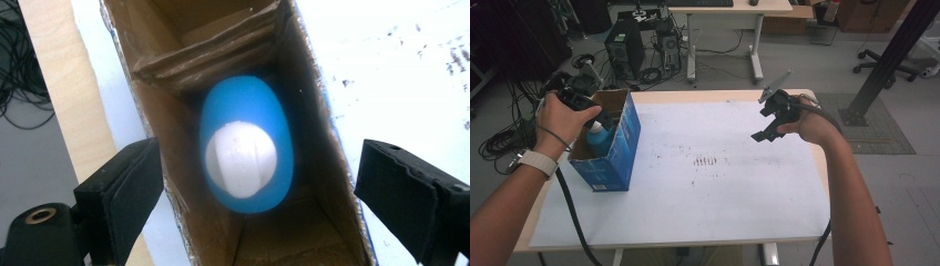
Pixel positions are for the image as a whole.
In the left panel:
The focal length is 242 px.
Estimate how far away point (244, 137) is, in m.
0.105
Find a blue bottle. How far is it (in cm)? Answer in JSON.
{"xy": [247, 144], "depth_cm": 10.4}
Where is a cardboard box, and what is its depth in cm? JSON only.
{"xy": [166, 104], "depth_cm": 17.7}
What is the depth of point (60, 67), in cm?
35.3
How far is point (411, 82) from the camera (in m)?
0.279
